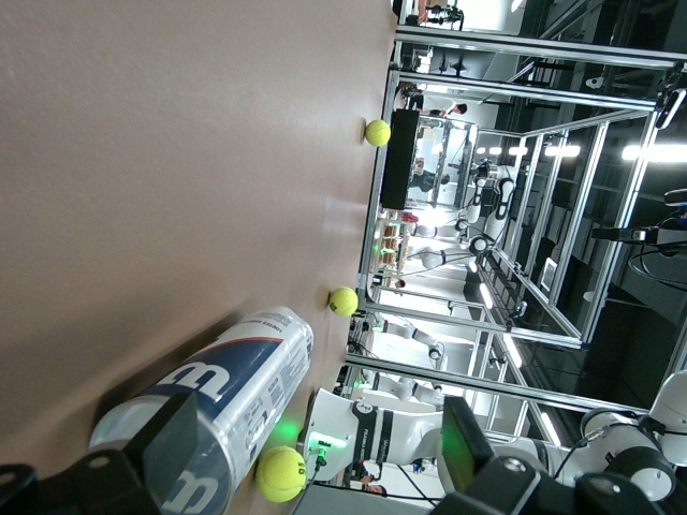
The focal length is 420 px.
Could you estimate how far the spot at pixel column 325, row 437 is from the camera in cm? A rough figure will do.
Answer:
About 88 centimetres
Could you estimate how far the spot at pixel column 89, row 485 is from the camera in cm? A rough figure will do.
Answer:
About 10 centimetres
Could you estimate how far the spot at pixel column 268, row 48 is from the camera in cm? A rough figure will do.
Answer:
About 35 centimetres
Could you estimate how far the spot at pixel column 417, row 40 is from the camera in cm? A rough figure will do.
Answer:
About 133 centimetres
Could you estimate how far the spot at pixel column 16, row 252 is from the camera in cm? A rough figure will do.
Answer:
About 15 centimetres
